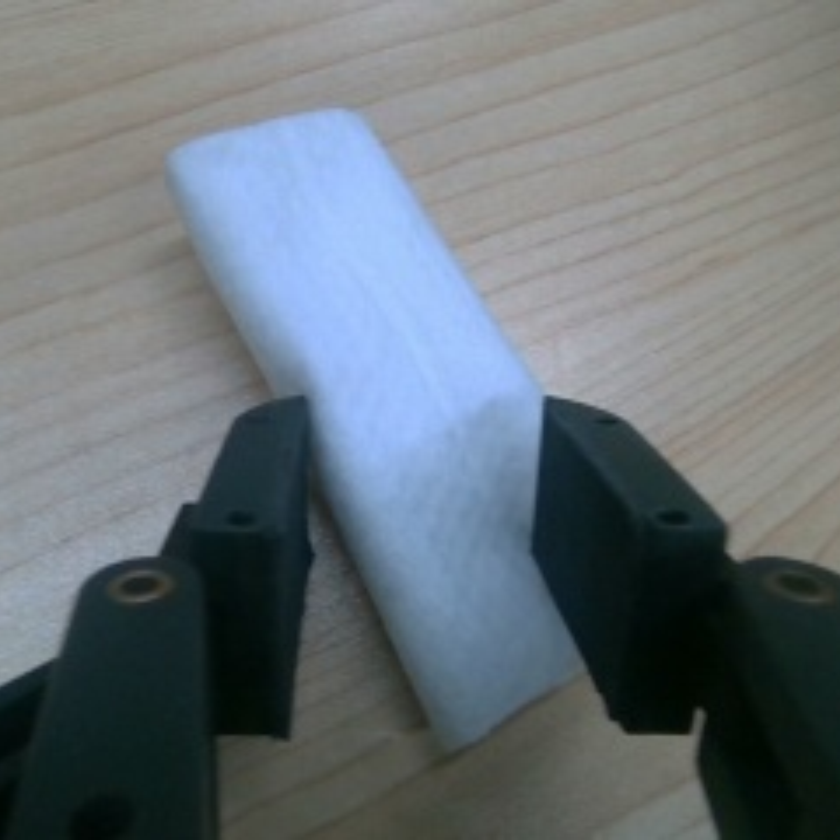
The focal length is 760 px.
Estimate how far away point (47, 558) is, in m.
0.107
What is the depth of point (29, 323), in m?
0.119
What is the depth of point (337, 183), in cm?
11.8
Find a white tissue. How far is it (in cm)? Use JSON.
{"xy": [369, 330], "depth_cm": 11.2}
